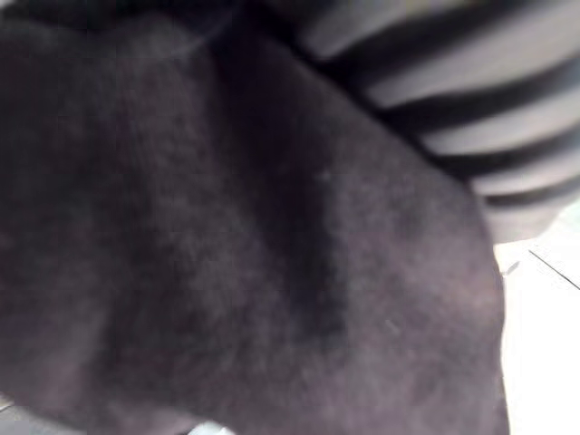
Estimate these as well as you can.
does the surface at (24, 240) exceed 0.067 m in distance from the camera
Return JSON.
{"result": false}

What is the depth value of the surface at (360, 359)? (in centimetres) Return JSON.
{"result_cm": 5.7}

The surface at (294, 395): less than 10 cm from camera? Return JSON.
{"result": true}

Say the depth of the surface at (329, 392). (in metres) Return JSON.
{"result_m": 0.056}

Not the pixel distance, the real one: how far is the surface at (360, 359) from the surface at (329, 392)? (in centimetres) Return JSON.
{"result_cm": 0.9}

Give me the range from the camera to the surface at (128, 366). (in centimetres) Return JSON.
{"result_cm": 5.0}

